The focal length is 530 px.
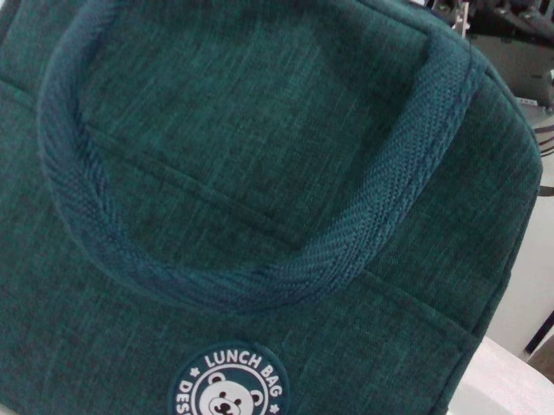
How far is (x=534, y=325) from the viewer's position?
1.577 meters
